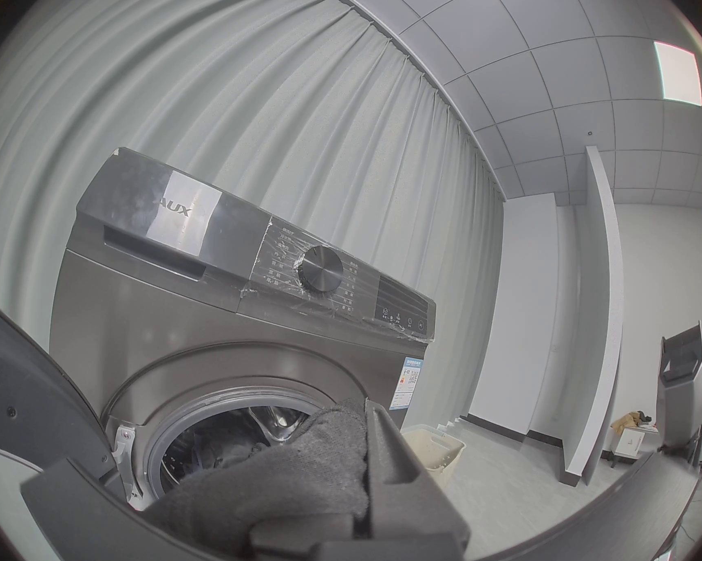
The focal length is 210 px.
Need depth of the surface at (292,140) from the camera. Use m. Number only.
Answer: 0.8
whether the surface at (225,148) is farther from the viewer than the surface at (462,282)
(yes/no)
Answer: No.
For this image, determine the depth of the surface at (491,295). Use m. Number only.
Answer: 2.1
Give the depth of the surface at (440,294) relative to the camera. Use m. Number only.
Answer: 1.4
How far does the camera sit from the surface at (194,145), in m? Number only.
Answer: 0.5
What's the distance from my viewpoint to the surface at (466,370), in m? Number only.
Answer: 1.8
